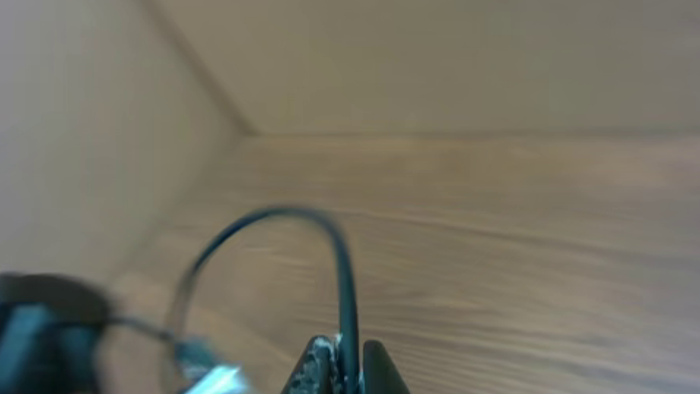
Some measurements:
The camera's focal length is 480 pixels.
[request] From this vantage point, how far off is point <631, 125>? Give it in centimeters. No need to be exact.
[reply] 52 cm, roughly.
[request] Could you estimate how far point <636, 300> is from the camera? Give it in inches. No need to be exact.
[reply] It's roughly 16 in from the lens.
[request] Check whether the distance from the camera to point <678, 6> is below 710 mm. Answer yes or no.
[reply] Yes.
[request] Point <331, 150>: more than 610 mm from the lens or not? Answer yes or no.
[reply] Yes.
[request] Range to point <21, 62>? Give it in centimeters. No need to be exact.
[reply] Approximately 79 cm.
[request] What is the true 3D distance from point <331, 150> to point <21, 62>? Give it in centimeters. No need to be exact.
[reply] I get 54 cm.
